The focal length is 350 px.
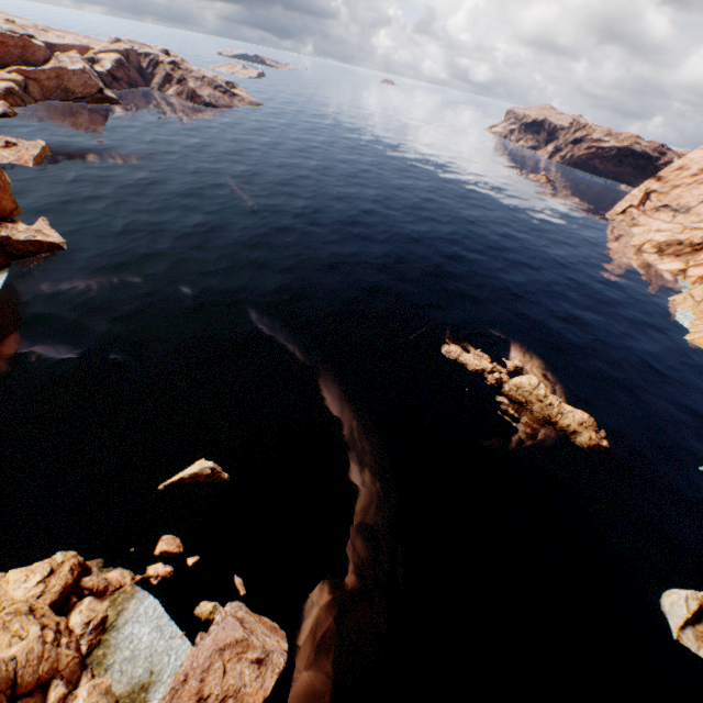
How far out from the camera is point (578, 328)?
48.5m

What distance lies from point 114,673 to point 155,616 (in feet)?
8.30

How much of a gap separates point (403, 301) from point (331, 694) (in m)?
38.0

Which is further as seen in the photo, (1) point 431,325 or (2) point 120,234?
(2) point 120,234

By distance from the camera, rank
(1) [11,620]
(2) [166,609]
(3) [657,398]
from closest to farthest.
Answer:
(1) [11,620] → (2) [166,609] → (3) [657,398]

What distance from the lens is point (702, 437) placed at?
119 feet

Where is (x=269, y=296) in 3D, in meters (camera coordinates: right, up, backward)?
(-9.77, 6.62, -41.97)

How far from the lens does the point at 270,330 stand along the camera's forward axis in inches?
1474

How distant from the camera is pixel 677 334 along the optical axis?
171ft

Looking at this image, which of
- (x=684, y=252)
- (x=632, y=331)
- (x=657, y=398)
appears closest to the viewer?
(x=657, y=398)

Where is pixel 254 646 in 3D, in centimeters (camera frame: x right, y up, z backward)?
(-467, -1416, -1688)

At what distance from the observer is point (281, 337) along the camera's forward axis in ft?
121

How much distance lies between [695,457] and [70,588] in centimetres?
5023

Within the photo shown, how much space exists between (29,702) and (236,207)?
60079 mm

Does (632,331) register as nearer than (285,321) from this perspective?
No

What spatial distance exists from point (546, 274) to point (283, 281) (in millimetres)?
45240

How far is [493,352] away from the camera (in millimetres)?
41250

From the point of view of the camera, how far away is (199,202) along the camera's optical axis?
5831 centimetres

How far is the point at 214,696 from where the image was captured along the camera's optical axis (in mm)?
16062

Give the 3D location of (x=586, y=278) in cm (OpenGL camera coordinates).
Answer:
(4134, 1288, -6197)

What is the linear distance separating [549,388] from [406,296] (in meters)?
20.3

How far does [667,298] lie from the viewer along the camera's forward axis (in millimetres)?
61625

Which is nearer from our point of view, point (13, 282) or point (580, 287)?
point (13, 282)
